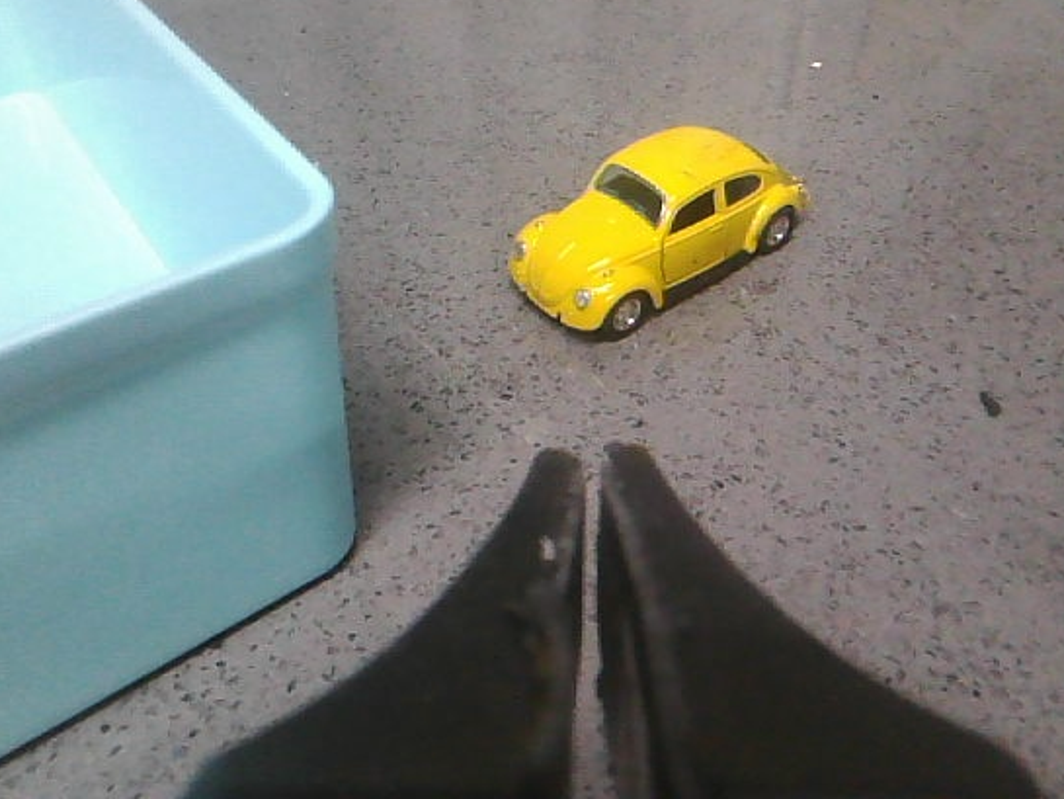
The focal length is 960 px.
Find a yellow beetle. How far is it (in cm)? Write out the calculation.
Position in the image: (690, 198)
Edge pixels: (528, 296), (767, 160)
Apparent size = √((767 − 528)² + (296 − 160)²) = 275 px
Physical size ≈ 9.2 cm
Depth = focal length × physical size / apparent size = 960 × 9.2 / 275 = 32.1 cm
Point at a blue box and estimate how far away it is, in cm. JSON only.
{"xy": [155, 452], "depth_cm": 17.5}
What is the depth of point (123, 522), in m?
0.179
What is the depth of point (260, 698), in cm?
21.1
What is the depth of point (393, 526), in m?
0.246
